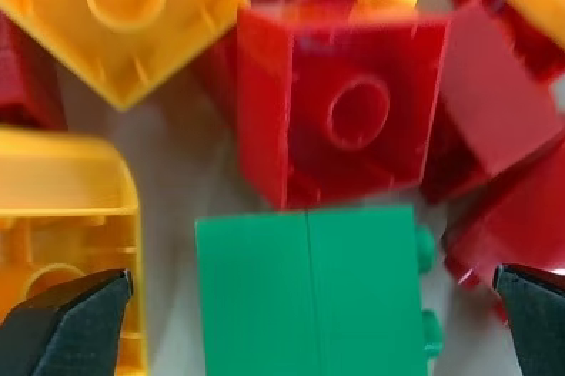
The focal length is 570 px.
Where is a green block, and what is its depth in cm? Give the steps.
Location: (311, 295)
Edge pixels: (203, 314), (419, 296)
Size in the image = √((419 − 203)² + (314 − 296)²) = 217 px
Actual size ≈ 4.0 cm
Distance from the camera = focal length × actual size ÷ size in the image = 570 × 4.0 ÷ 217 = 10.5 cm
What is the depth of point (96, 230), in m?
0.107
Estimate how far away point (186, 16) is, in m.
0.102
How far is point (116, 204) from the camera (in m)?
0.106
